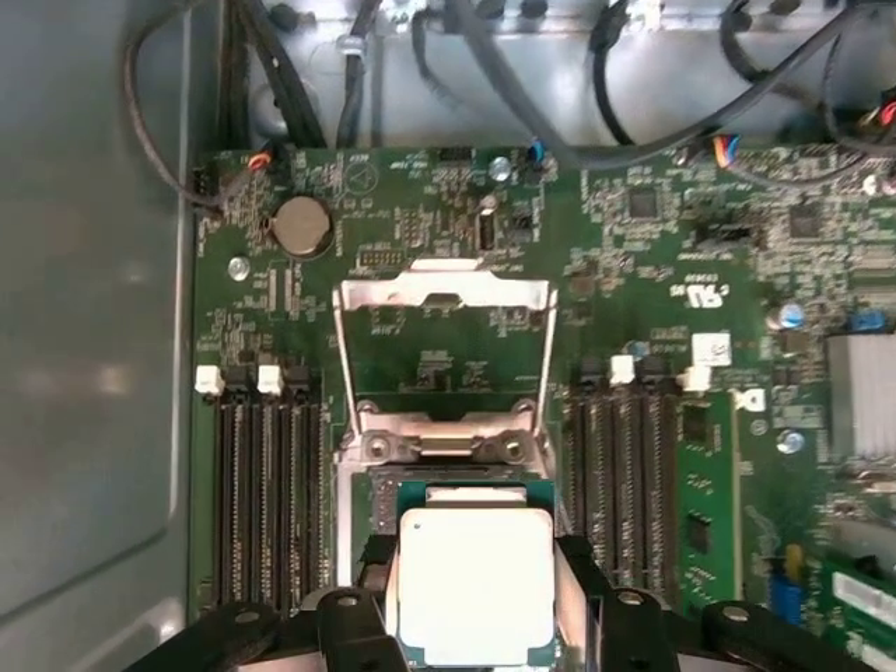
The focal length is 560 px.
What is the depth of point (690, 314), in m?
0.197
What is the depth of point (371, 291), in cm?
15.0
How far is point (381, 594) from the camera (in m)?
0.120
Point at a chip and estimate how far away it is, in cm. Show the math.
Position in the image: (807, 213)
Opposite edges: (805, 203), (805, 238)
Size in the image = 238 − 203 = 35 px
Actual size ≈ 1.3 cm
Depth = focal length × actual size ÷ size in the image = 560 × 1.3 ÷ 35 = 20.8 cm
